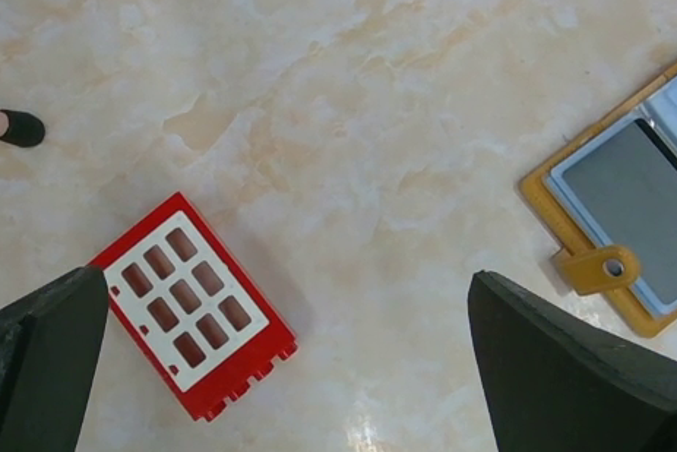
Were the photo reflected across its vertical midline, where would the grey credit card at x=639, y=195 end up, right or left?
Options: right | left
left
Seen from the camera, would moving leftward make the gripper's sideways miss of the grey credit card at x=639, y=195 worse?
Options: yes | no
yes
For someone standing behind the camera and looking the same way, is the red block at x=209, y=331 to their left or right?
Options: right | left
left
